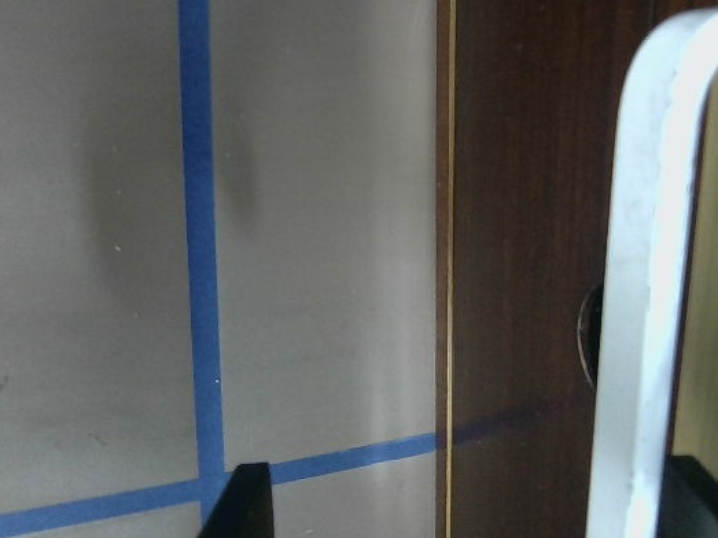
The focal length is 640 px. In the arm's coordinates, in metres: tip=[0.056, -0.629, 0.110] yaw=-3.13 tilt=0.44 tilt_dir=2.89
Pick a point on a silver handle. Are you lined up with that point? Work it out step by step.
Silver handle: pixel (643, 327)
Going straight down, the gripper lands at: (324, 327)
Gap right in the picture ≈ 0.017 m
Gap up in the picture ≈ 0.050 m
Picture right, in the arm's axes = (cos(yaw), sin(yaw)) = (cos(-3.13), sin(-3.13)) = (-1.000, -0.012)
Picture up, in the arm's axes = (-sin(yaw), cos(yaw)) = (0.012, -1.000)
Move = gap right · picture right + gap up · picture up = 0.017 · (-1.000, -0.012) + 0.050 · (0.012, -1.000) = (-0.016, -0.050) m
Target = tip + move = (0.056, -0.629) + (-0.016, -0.050) = (0.040, -0.679) m
Distance to move = √((-0.016)² + (-0.050)²) = 0.052 m
Lined up (within 0.02 m)? 0.052 ≥ 0.02, so no
